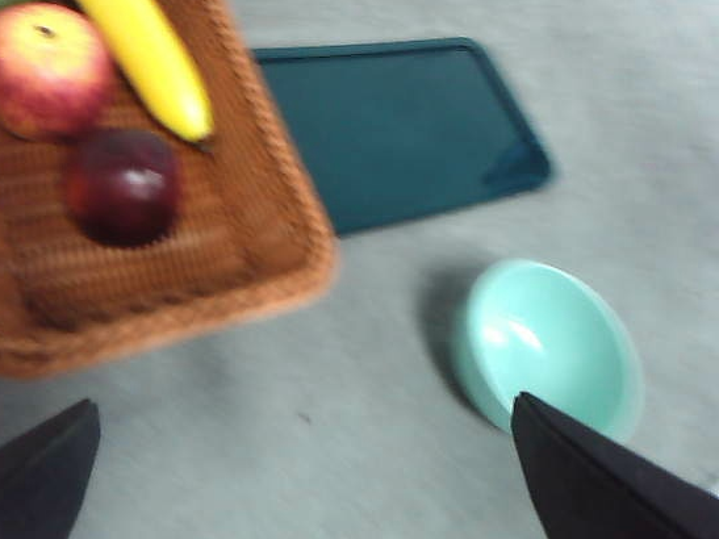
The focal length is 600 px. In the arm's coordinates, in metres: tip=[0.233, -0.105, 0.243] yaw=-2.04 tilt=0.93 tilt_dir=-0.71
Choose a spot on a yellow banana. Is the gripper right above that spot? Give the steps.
Yellow banana: pixel (134, 34)
Going straight down, the gripper lands at: (178, 538)
Error right in the image ≈ -0.064 m
Error up in the image ≈ 0.270 m
Image right, in the arm's axes = (cos(yaw), sin(yaw)) = (cos(-2.04), sin(-2.04)) = (-0.452, -0.892)
Image up, in the arm's axes = (-sin(yaw), cos(yaw)) = (0.892, -0.452)
Move = error right · image right + error up · image up = -0.064 · (-0.452, -0.892) + 0.270 · (0.892, -0.452) = (0.270, -0.065) m
Target = tip + move = (0.233, -0.105) + (0.270, -0.065) = (0.503, -0.170) m
Length of the move = √(0.270² + (-0.065)²) = 0.278 m
Lined up (within 0.02 m)? 0.278 ≥ 0.02, so no
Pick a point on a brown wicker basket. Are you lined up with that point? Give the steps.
Brown wicker basket: pixel (272, 217)
Going straight down, the gripper lands at: (178, 538)
Error right in the image ≈ 0.032 m
Error up in the image ≈ 0.173 m
Image right, in the arm's axes = (cos(yaw), sin(yaw)) = (cos(-2.04), sin(-2.04)) = (-0.452, -0.892)
Image up, in the arm's axes = (-sin(yaw), cos(yaw)) = (0.892, -0.452)
Move = error right · image right + error up · image up = 0.032 · (-0.452, -0.892) + 0.173 · (0.892, -0.452) = (0.140, -0.107) m
Target = tip + move = (0.233, -0.105) + (0.140, -0.107) = (0.373, -0.212) m
Length of the move = √(0.140² + (-0.107)²) = 0.176 m
Lined up (within 0.02 m)? 0.176 ≥ 0.02, so no
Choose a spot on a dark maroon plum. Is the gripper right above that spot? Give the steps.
Dark maroon plum: pixel (124, 184)
Going straight down, the gripper lands at: (178, 538)
Error right in the image ≈ -0.054 m
Error up in the image ≈ 0.157 m
Image right, in the arm's axes = (cos(yaw), sin(yaw)) = (cos(-2.04), sin(-2.04)) = (-0.452, -0.892)
Image up, in the arm's axes = (-sin(yaw), cos(yaw)) = (0.892, -0.452)
Move = error right · image right + error up · image up = -0.054 · (-0.452, -0.892) + 0.157 · (0.892, -0.452) = (0.164, -0.023) m
Target = tip + move = (0.233, -0.105) + (0.164, -0.023) = (0.397, -0.128) m
Length of the move = √(0.164² + (-0.023)²) = 0.166 m
Lined up (within 0.02 m)? 0.166 ≥ 0.02, so no
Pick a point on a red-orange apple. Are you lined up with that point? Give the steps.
Red-orange apple: pixel (41, 66)
Going straight down, the gripper lands at: (178, 538)
Error right in the image ≈ -0.103 m
Error up in the image ≈ 0.210 m
Image right, in the arm's axes = (cos(yaw), sin(yaw)) = (cos(-2.04), sin(-2.04)) = (-0.452, -0.892)
Image up, in the arm's axes = (-sin(yaw), cos(yaw)) = (0.892, -0.452)
Move = error right · image right + error up · image up = -0.103 · (-0.452, -0.892) + 0.210 · (0.892, -0.452) = (0.234, -0.003) m
Target = tip + move = (0.233, -0.105) + (0.234, -0.003) = (0.467, -0.108) m
Length of the move = √(0.234² + (-0.003)²) = 0.234 m
Lined up (within 0.02 m)? 0.234 ≥ 0.02, so no
